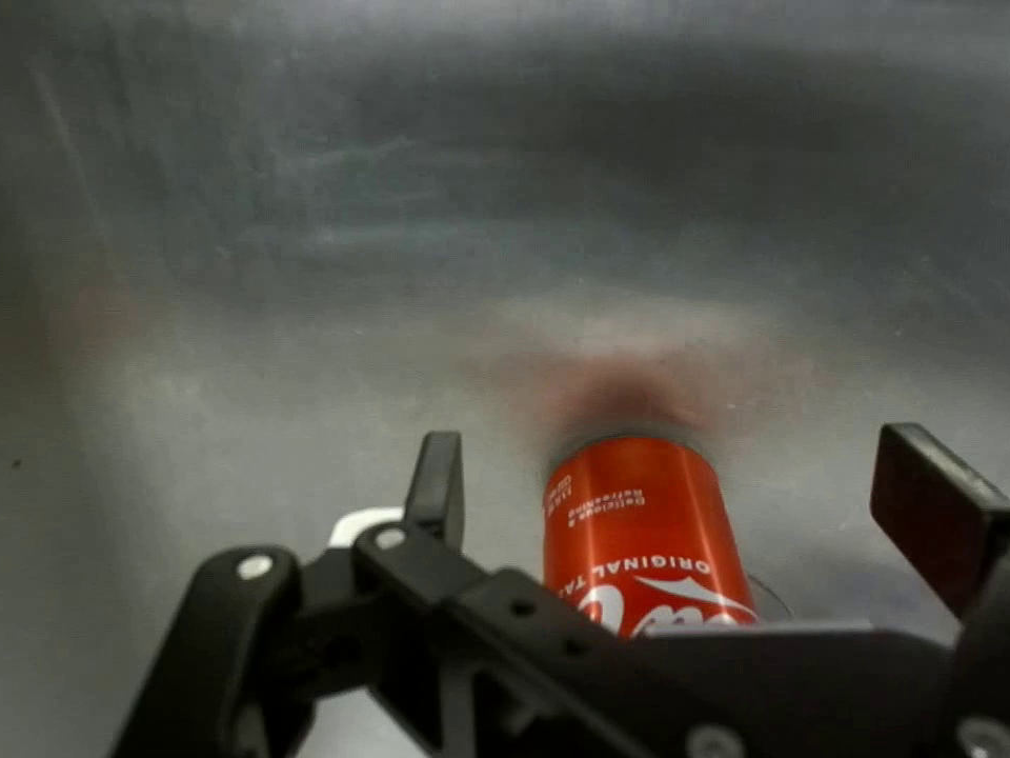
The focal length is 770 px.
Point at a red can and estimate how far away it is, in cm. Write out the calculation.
Location: (639, 517)
Edges: (543, 546), (730, 525)
Span in pixels = √((730 - 543)² + (546 - 525)²) = 188 px
Physical span ≈ 5.3 cm
Depth = focal length · physical span / span in pixels = 770 · 5.3 / 188 = 21.7 cm
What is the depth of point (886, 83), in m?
0.178
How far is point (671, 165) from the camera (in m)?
0.190
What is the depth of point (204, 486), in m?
0.237
